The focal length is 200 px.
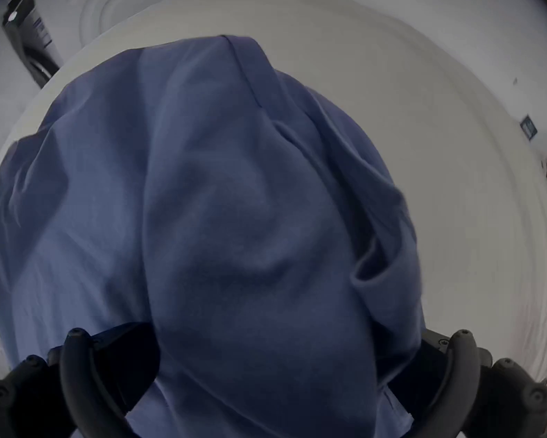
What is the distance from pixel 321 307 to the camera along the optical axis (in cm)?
6.2

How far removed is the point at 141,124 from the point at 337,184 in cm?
9.7

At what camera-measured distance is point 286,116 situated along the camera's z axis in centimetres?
7.7

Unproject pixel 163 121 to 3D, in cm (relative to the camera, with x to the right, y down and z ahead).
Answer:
(-4.7, -4.3, 7.1)

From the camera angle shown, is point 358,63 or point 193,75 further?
point 358,63

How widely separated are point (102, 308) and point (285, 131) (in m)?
0.119

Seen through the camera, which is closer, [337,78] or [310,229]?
[310,229]

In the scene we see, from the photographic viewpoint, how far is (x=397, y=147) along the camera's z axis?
0.107 metres

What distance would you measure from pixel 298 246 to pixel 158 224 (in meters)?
0.052

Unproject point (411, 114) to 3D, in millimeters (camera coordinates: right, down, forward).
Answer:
(100, -76, 108)

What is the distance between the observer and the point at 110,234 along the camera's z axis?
72 millimetres

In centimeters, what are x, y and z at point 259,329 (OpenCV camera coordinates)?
(-0.5, 3.8, 6.0)

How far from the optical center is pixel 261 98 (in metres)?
0.076

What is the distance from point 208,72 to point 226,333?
0.110m

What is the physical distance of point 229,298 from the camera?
6.3 centimetres

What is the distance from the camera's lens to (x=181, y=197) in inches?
2.60

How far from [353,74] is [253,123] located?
0.305 feet

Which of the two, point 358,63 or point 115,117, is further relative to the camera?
point 358,63

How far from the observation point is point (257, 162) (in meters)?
0.072

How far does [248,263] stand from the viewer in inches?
2.54

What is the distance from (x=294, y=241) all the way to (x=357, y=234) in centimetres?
2.6
